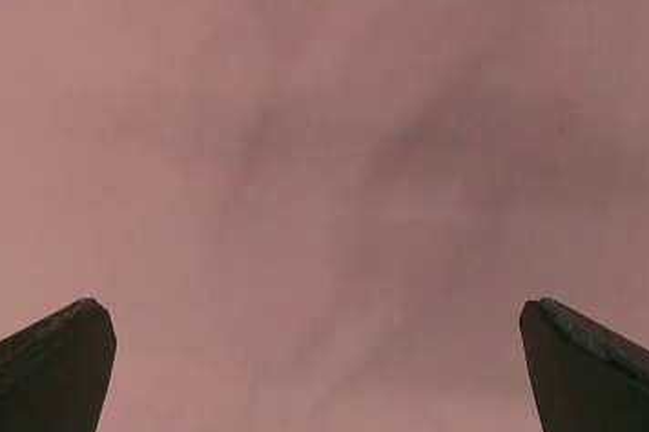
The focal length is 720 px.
Which side of the fingers is the pink cloth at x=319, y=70 on, and how far over (meters)? Number only. Use signs: + is right. 0.001
What's the forward offset of the pink cloth from the fingertips along the tool axis (meters)? Number only. 0.086
